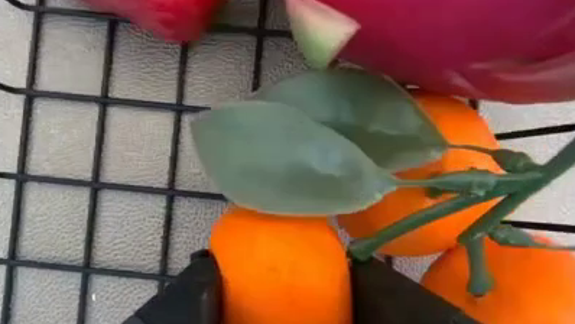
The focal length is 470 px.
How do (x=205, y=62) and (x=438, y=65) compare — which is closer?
(x=438, y=65)

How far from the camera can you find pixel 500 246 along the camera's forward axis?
0.12m

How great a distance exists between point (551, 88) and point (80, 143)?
0.13m

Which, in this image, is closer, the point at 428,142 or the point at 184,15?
the point at 428,142

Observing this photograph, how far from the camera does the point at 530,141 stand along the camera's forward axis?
17.4cm

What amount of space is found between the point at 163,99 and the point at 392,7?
9.0 cm

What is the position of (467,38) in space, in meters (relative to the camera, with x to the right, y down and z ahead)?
(0.032, -0.022, 0.091)

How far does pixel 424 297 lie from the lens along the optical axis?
80 millimetres

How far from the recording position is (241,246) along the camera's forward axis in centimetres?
9.2

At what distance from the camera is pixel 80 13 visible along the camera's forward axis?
153mm

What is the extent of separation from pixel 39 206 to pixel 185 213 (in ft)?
0.16

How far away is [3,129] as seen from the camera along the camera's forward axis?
0.15 m

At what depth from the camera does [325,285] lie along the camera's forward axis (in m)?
0.09

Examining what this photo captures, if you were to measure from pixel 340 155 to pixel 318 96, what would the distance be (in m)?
0.02

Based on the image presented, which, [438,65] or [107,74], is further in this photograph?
[107,74]

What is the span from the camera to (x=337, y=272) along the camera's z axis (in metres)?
0.09

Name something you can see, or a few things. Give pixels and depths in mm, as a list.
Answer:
- dragon fruit (465, 9): 85 mm

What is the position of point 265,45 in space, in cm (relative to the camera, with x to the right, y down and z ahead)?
(-0.8, -4.0, 16.2)
